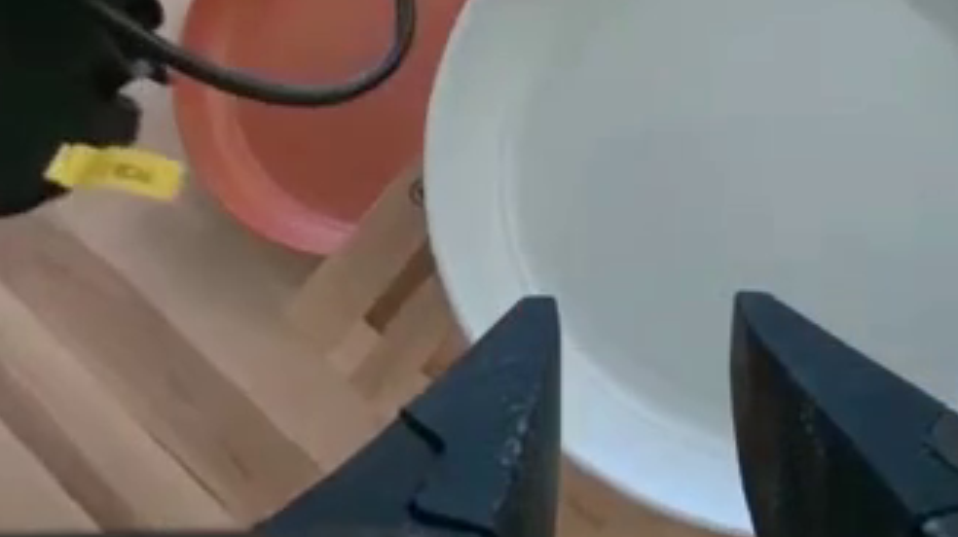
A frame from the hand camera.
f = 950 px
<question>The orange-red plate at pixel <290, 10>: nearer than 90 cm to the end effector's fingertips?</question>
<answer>yes</answer>
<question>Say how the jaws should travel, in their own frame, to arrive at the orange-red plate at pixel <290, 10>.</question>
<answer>left: 14.8 cm / down: 3.5 cm / forward: 38.8 cm</answer>
